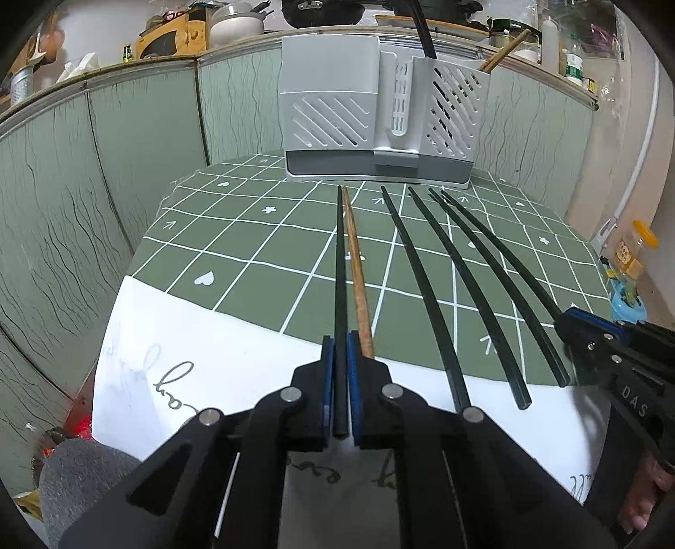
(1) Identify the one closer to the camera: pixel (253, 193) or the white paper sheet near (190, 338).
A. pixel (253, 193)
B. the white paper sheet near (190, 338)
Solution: B
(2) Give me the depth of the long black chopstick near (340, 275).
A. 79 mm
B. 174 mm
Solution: B
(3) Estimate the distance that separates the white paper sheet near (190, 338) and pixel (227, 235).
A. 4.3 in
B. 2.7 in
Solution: A
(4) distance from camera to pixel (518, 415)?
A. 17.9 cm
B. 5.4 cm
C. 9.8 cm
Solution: C
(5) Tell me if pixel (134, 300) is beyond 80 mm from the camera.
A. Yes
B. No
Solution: A
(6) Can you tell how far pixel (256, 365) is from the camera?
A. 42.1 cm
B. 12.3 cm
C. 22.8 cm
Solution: B
